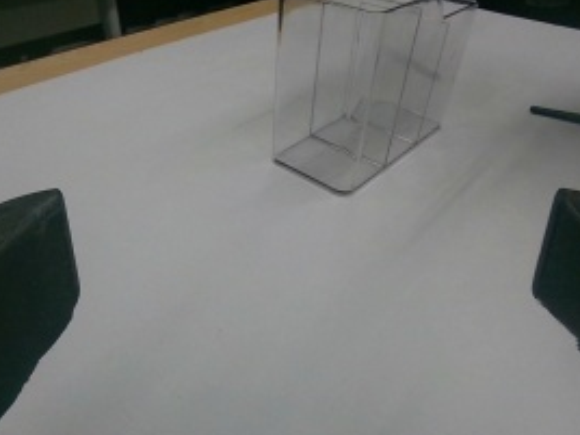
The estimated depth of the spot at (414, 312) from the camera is 8 inches.
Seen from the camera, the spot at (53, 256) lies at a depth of 3 inches.
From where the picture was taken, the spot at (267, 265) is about 9 inches away.
